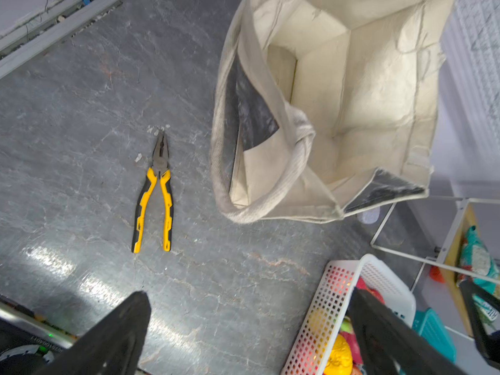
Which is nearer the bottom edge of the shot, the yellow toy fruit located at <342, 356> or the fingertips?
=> The yellow toy fruit located at <342, 356> is nearer the bottom of the shot than the fingertips.
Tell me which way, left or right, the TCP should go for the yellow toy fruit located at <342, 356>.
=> My answer: right.
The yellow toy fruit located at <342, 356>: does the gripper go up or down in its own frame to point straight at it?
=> Shift down.
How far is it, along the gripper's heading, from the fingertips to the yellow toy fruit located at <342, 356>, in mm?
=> Estimated 148 mm.
